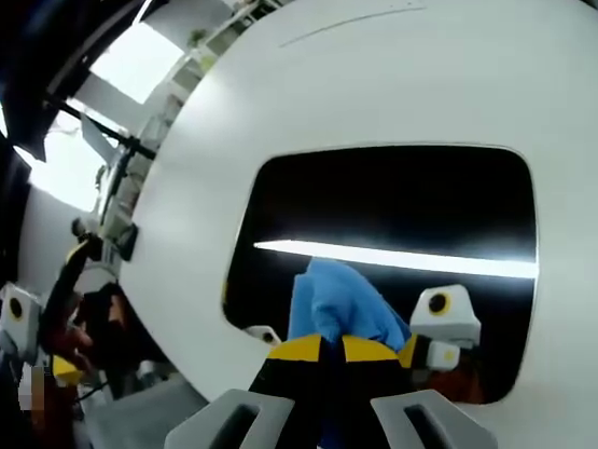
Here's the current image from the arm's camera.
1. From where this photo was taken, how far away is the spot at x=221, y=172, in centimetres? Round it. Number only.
28
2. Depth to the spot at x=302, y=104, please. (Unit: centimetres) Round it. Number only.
23
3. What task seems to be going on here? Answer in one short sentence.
The gripper seems to be wiping a shiny black surface with a cloth.
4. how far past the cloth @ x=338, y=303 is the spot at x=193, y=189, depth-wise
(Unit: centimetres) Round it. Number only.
20
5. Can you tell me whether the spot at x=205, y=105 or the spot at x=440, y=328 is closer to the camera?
spot at x=440, y=328
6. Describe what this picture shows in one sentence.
A gripper with black and yellow fingers is at a blue cloth over a shiny black panel set in a white surface, with another device and bright windows in the background.
